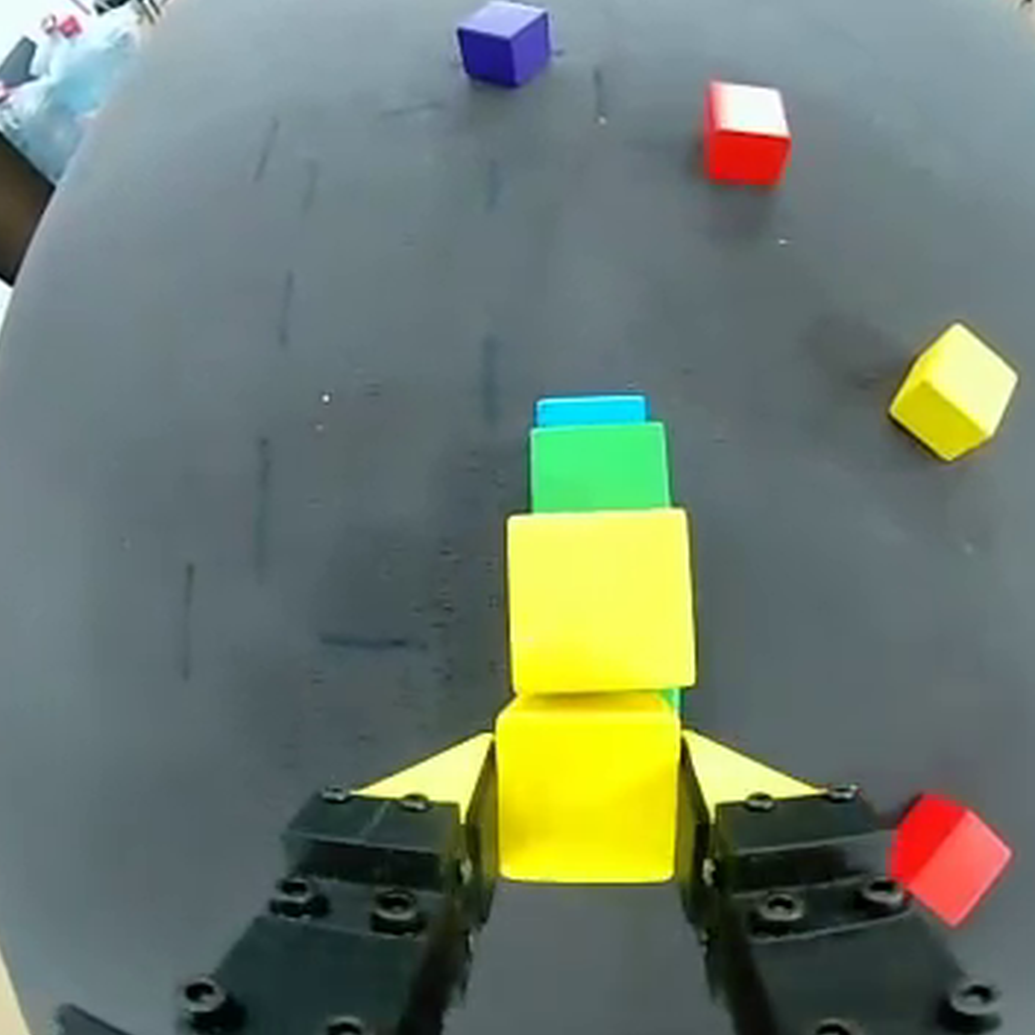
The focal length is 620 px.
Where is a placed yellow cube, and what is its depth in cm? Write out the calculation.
Position in the image: (599, 584)
Edges: (508, 604), (690, 599)
Size in pixels = sqrt((690 - 508)^2 + (604 - 599)^2) = 182 px
True size ≈ 3.1 cm
Depth = focal length * true size / size in pixels = 620 * 3.1 / 182 = 10.6 cm
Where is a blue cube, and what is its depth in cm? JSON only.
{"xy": [508, 33], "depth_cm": 20.8}
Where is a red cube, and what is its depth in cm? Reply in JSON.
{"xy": [749, 136], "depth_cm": 19.7}
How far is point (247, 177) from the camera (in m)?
0.233
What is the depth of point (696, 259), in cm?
21.5
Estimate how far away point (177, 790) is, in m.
0.177
